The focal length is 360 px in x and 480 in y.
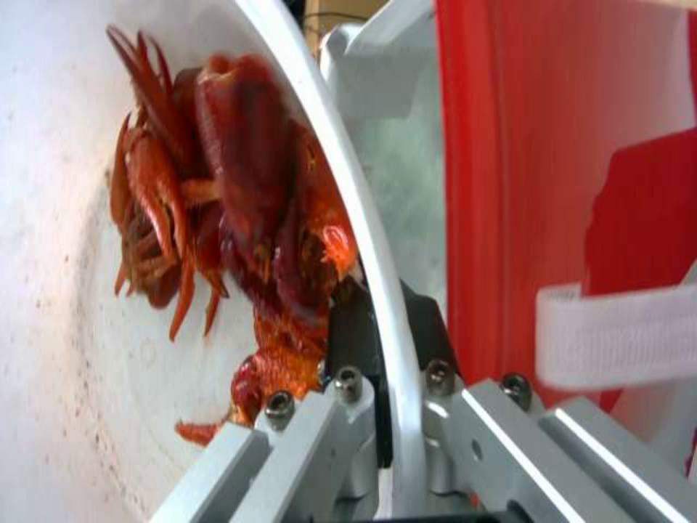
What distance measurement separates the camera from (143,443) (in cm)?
19.3

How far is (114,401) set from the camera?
0.194 meters

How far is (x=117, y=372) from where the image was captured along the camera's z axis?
0.637 feet

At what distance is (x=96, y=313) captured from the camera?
193 millimetres

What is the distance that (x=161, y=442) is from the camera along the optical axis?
193 millimetres

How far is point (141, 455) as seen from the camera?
0.635 feet
